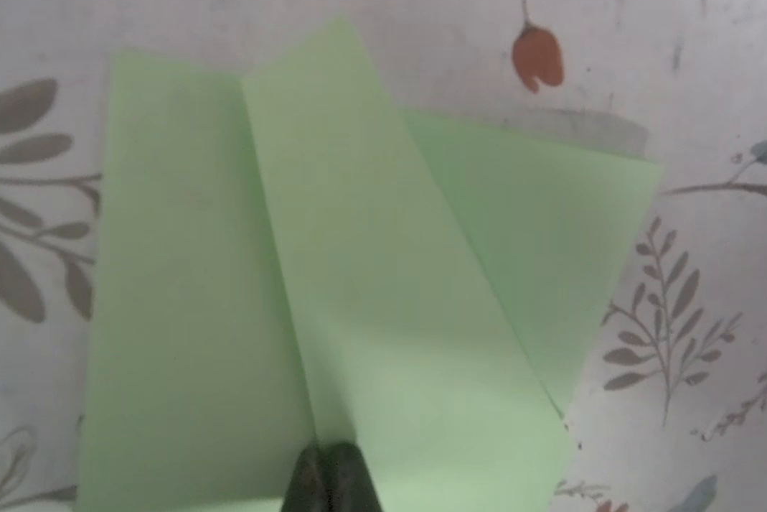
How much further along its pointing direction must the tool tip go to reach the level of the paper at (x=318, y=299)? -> roughly 0.006 m
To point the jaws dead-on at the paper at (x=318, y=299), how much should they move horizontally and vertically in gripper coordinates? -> left 0.002 m, up 0.035 m
